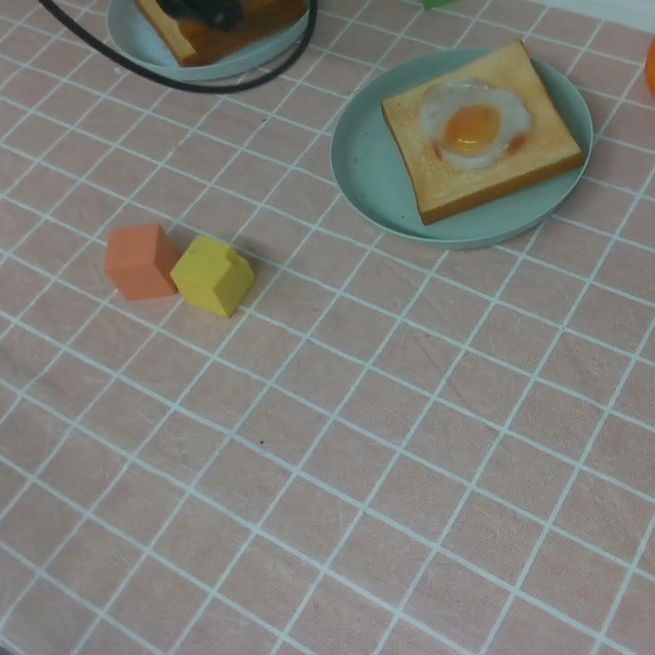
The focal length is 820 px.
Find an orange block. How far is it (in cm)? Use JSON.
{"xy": [142, 256], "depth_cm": 54.8}
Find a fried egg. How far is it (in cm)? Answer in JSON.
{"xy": [474, 115], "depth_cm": 56.5}
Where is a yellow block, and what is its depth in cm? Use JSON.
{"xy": [211, 274], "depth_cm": 53.2}
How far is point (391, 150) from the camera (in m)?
0.608
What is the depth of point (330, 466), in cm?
48.9
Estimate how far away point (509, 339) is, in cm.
51.8
